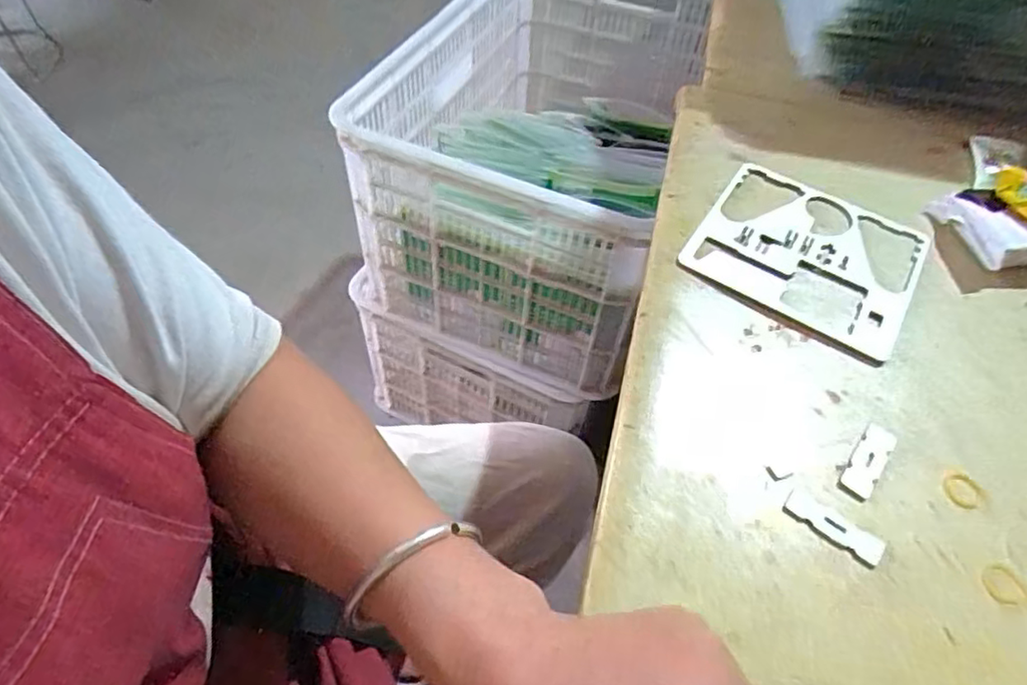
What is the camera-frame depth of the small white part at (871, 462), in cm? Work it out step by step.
Edges: (884, 428), (851, 495)
Real size parallel to the image plane ~ 4.1 cm
Size in pixels = sqrt((884 - 851)**2 + (495 - 428)**2) = 75 px
Focal length ~ 630 px
Distance = focal length * real size / size in pixels = 630 * 4.1 / 75 = 34.4 cm
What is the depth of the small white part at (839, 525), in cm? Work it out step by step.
Edges: (787, 496), (882, 558)
Real size parallel to the image plane ~ 6.0 cm
Size in pixels = sqrt((882 - 787)**2 + (558 - 496)**2) = 113 px
Distance = focal length * real size / size in pixels = 630 * 6.0 / 113 = 33.5 cm
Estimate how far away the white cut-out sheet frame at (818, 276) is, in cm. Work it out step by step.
Edges: (710, 208), (910, 306)
Real size parallel to the image plane ~ 15.8 cm
Size in pixels = sqrt((910 - 710)**2 + (306 - 208)**2) = 223 px
Distance = focal length * real size / size in pixels = 630 * 15.8 / 223 = 44.6 cm
